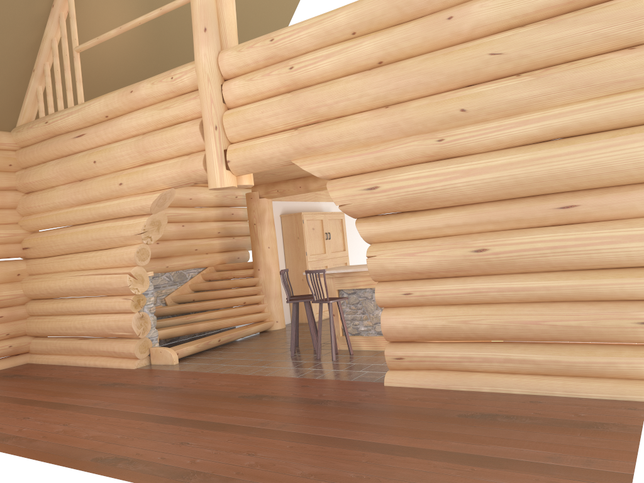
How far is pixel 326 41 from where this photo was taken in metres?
6.81

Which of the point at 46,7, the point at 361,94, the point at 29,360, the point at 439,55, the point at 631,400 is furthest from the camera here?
the point at 29,360

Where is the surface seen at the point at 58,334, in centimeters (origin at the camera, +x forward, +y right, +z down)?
(1005, -474, 167)

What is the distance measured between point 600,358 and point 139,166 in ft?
22.7

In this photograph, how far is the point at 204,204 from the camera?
12146 mm

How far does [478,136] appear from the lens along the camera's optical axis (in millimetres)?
5767

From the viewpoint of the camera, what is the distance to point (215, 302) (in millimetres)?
11178

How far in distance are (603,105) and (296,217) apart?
7731 mm

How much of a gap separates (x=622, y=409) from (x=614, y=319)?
790 millimetres

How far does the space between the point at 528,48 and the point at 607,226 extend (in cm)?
187

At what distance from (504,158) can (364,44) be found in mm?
2156

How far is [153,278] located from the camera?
10.9 m

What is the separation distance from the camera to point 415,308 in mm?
6278

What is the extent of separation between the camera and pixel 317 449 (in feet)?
15.1

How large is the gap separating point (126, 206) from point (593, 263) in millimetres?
6763

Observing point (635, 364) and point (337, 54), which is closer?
point (635, 364)

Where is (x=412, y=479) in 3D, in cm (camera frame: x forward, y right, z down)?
(386, 63, 165)

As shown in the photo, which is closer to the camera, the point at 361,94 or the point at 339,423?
the point at 339,423

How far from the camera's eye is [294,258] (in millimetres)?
12252

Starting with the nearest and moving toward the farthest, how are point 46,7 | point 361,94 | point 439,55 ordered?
1. point 439,55
2. point 361,94
3. point 46,7

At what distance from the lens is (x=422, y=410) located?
535 cm

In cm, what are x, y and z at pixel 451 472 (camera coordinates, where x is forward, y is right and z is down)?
(391, 91, 162)

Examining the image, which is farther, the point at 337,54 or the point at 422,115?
the point at 337,54
